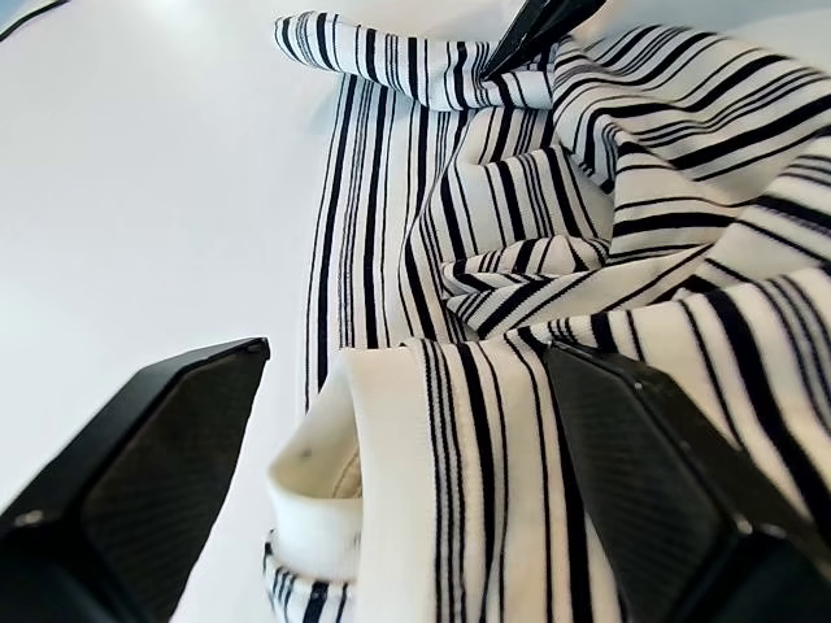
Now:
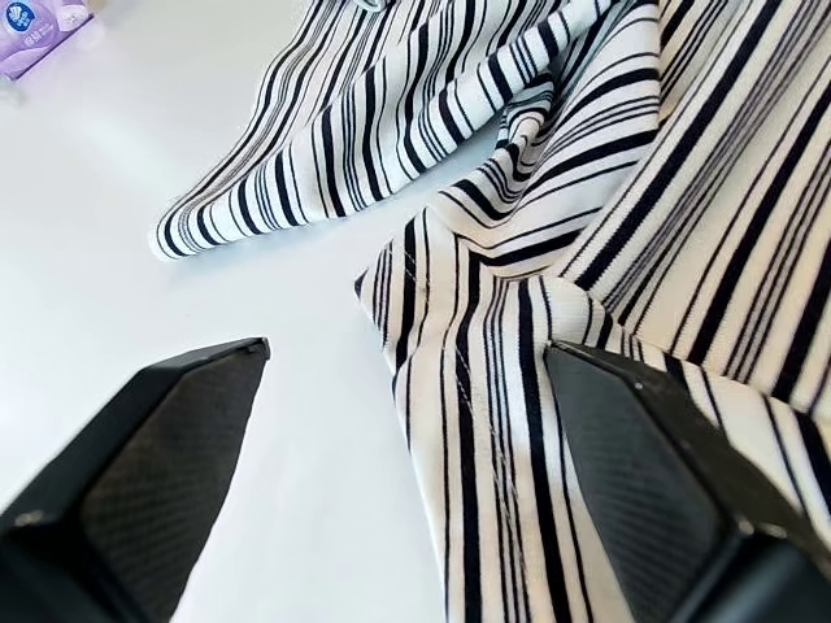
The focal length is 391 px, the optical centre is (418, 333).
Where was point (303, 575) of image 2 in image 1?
out of view
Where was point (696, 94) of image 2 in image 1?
moved
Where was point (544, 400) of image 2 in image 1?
moved
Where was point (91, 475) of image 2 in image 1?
on the gripper
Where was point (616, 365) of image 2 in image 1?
on the gripper
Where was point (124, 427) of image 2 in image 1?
on the gripper
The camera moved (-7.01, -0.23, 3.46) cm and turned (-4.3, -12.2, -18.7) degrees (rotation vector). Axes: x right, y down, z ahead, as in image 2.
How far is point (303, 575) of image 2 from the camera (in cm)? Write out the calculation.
In image 1: out of view, so can't triangulate
Depth by eye ≈ 11.7 cm
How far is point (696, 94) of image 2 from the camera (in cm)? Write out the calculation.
In image 1: it moved, so can't triangulate
Depth by eye ≈ 13.2 cm
